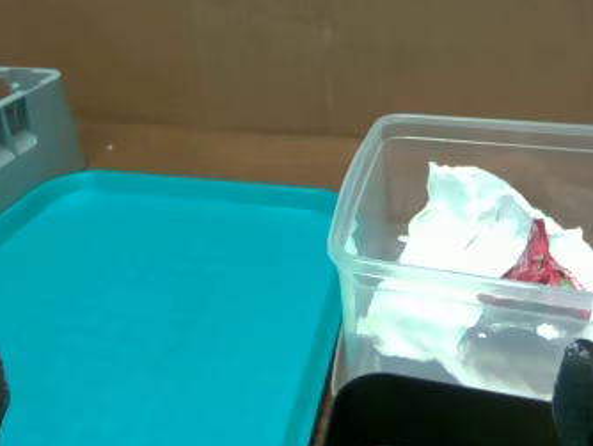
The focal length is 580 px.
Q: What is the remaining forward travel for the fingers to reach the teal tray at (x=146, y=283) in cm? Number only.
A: 26.8
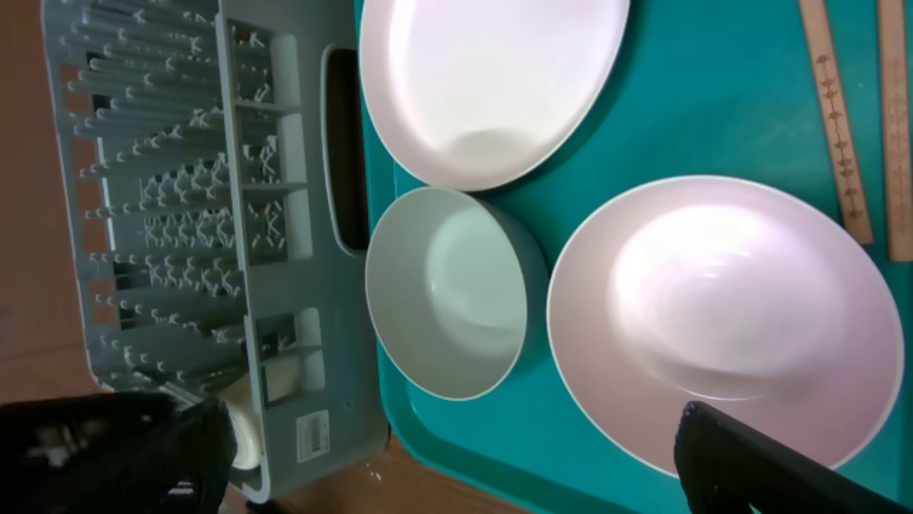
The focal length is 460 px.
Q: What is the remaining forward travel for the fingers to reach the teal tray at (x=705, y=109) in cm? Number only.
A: 14.2
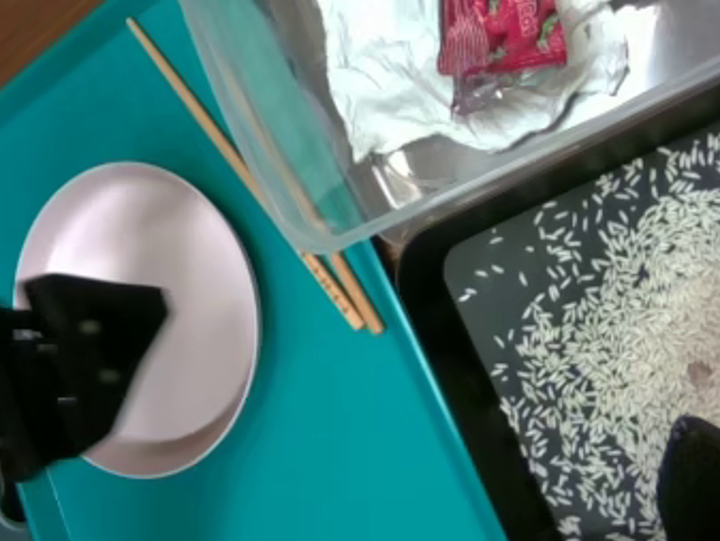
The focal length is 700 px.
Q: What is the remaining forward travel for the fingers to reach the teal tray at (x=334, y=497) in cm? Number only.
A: 20.0
